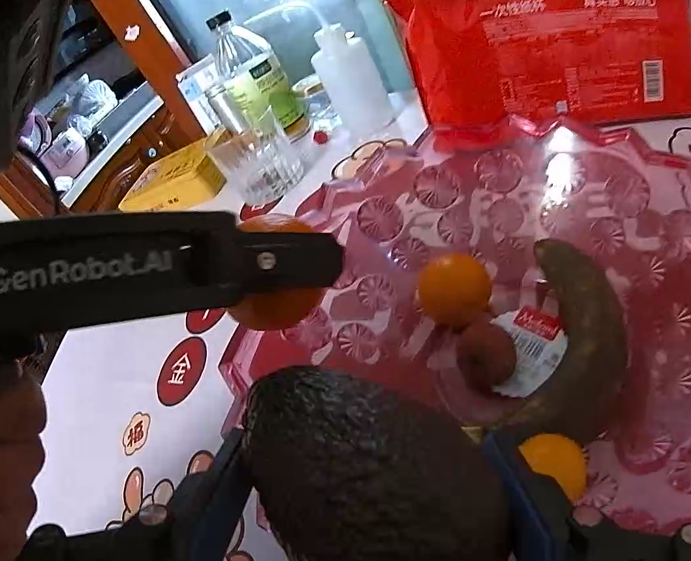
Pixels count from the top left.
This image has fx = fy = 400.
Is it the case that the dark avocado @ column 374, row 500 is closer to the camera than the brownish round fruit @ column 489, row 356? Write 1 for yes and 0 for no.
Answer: 1
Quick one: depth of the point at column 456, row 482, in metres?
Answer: I'd say 0.072 metres.
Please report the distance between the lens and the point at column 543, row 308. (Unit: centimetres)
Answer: About 21.3 centimetres from the camera.
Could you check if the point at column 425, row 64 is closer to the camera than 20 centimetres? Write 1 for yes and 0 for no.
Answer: 0
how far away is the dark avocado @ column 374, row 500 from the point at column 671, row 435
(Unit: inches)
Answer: Around 5.6 inches, point to point.
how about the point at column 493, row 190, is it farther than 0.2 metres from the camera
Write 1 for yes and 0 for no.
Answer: 1
